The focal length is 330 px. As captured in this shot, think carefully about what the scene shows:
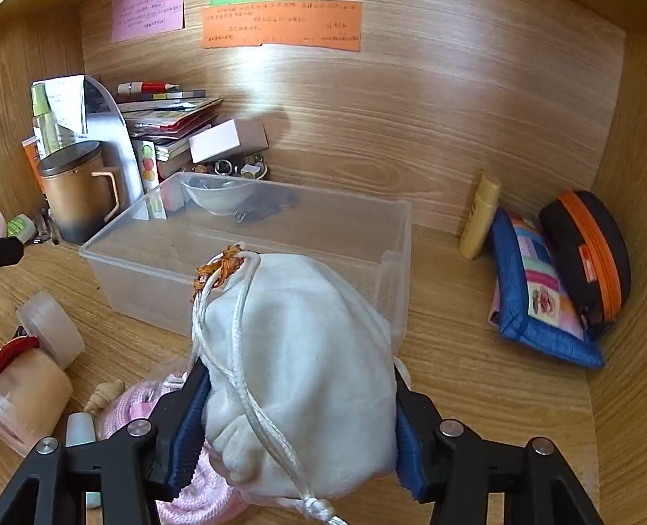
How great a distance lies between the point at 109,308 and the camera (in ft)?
0.881

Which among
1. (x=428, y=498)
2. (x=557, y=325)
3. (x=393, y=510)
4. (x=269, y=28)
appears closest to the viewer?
(x=428, y=498)

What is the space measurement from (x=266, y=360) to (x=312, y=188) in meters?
0.252

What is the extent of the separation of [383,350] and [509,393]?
0.212m

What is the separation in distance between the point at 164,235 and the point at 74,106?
0.629 feet

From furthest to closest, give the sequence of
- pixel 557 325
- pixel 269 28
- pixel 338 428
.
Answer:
pixel 269 28, pixel 557 325, pixel 338 428

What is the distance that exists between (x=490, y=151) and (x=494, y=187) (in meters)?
0.060

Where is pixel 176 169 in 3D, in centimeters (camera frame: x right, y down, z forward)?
(-18.6, -12.2, 38.0)

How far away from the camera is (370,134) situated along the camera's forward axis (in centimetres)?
37.9

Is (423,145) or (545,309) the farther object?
(423,145)

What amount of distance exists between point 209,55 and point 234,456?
45.9 cm

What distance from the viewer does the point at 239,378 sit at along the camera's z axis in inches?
3.14

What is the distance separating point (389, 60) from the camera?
1.048ft

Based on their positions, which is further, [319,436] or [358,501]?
[358,501]

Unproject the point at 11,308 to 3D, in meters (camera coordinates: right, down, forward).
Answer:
(-0.353, 0.046, 0.244)

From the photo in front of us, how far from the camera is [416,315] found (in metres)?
0.300

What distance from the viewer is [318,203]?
32.4cm

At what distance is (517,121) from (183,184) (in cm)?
39.9

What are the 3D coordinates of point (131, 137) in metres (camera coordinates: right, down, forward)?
(-0.229, -0.159, 0.331)

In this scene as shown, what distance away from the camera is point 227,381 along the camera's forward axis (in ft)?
0.277

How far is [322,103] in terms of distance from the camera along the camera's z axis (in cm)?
37.2

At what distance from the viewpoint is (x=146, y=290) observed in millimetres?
225

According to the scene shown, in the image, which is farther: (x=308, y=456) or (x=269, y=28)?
(x=269, y=28)
